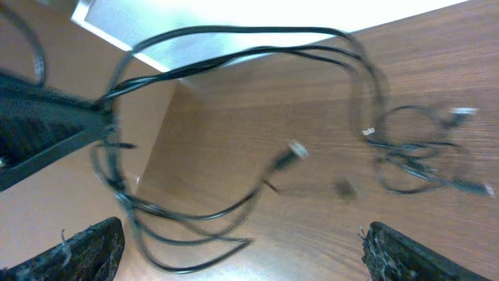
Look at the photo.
For the fingers to line up with the small plug located at x=480, y=188, the hand should shift 26.8 centimetres right.
In the gripper's forward direction, the gap from the tips to the small plug located at x=480, y=188 measures 17.0 centimetres.
